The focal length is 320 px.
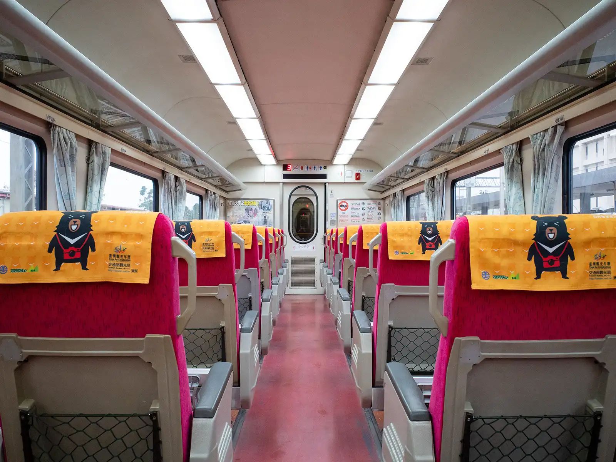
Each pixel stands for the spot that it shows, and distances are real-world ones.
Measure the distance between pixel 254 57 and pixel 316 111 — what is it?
1.97 meters

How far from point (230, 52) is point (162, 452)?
11.3ft

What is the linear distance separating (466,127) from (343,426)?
349 cm

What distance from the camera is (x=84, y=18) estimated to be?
8.77ft

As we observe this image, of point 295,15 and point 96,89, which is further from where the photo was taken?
point 295,15

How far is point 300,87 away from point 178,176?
10.1 ft

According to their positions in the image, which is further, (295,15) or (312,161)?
(312,161)

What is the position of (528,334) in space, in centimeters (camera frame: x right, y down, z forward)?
(68, 32, 100)

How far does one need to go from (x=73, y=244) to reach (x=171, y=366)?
478mm

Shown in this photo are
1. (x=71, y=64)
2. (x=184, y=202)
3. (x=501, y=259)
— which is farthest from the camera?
(x=184, y=202)

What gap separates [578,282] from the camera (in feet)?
3.16

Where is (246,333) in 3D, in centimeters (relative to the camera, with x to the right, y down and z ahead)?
(-42, 70, 223)

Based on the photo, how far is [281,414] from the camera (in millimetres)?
2518

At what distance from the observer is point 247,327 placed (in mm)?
2256

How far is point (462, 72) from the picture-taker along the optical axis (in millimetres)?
3586

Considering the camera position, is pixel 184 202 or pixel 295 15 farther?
pixel 184 202

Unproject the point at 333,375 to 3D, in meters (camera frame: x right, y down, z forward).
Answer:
(0.25, 1.44, 3.23)

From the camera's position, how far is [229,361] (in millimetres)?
2127

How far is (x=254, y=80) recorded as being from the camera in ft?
14.0

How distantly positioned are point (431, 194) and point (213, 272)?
5.01 metres

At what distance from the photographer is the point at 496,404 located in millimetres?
1082

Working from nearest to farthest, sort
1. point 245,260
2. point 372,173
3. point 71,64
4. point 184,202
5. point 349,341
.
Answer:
point 71,64 → point 245,260 → point 349,341 → point 184,202 → point 372,173

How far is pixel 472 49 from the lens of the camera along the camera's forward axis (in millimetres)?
3180
